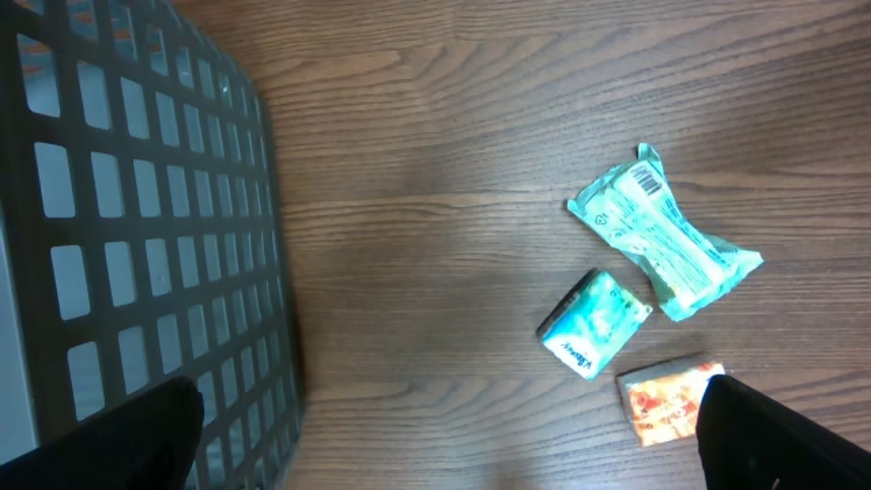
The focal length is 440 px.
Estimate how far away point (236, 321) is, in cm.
26.7
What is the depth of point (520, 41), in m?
0.358
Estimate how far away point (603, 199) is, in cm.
34.0
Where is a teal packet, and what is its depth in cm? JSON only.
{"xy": [694, 264], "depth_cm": 32.0}
